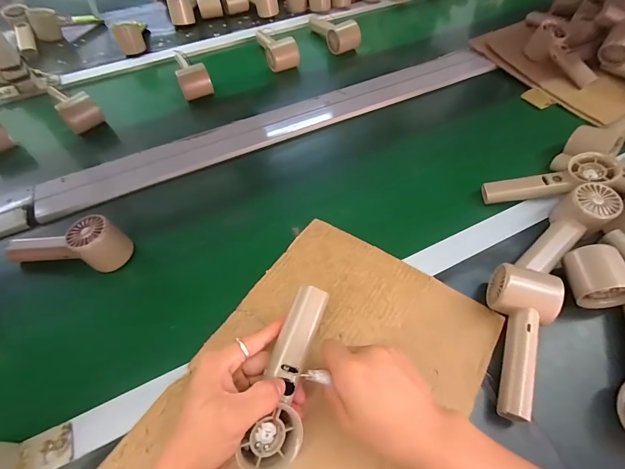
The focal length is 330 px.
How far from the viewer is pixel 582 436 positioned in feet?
1.053

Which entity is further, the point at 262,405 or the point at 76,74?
the point at 76,74

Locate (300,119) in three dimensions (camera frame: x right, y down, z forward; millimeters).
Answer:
(-22, -217, 613)

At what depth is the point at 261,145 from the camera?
605mm

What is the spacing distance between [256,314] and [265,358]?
0.271 ft

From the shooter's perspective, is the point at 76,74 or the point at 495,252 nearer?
the point at 495,252

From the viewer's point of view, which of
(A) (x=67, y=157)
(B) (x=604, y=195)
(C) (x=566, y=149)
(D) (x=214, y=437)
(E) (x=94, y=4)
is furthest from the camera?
(E) (x=94, y=4)

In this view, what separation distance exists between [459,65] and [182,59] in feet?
1.895

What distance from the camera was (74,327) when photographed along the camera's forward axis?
1.577ft

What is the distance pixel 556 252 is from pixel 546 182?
0.113 meters

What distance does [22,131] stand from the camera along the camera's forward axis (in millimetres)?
689

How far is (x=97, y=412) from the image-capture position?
0.348m

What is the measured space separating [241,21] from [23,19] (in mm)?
477

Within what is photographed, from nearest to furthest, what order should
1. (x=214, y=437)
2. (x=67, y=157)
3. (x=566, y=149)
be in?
(x=214, y=437), (x=566, y=149), (x=67, y=157)

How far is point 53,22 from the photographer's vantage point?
0.751m

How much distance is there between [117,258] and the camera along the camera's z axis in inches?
17.03

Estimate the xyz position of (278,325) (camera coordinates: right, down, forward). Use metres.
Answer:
(-0.033, 0.088, 0.315)

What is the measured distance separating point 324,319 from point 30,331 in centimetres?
40.6

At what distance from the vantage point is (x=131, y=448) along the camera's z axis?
31.5cm

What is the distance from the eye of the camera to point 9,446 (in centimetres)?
30.4

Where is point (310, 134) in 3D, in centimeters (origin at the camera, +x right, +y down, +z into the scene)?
(-0.3, -18.9, 61.3)

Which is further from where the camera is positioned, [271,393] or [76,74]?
[76,74]

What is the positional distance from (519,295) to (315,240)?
244 mm
